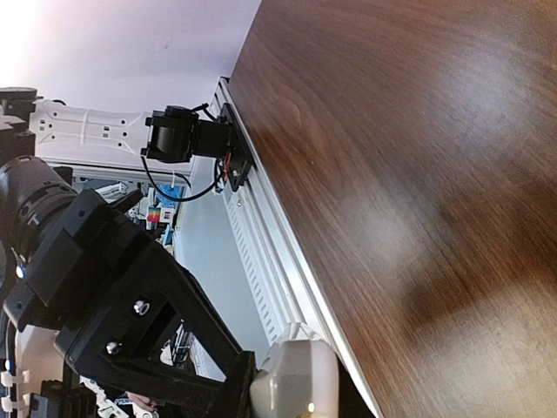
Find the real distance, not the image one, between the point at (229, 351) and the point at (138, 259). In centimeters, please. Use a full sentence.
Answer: The segment joining the point at (229, 351) and the point at (138, 259) has a length of 5.0 cm.
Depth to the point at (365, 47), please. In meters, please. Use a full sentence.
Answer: Measured from the camera, the point at (365, 47) is 0.238 m away.
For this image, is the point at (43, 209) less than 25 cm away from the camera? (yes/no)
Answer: Yes
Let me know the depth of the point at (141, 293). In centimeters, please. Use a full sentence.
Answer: The camera is separated from the point at (141, 293) by 10.1 cm.
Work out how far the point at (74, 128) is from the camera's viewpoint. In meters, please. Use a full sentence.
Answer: The depth of the point at (74, 128) is 0.343 m.
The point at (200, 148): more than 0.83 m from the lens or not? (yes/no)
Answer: No
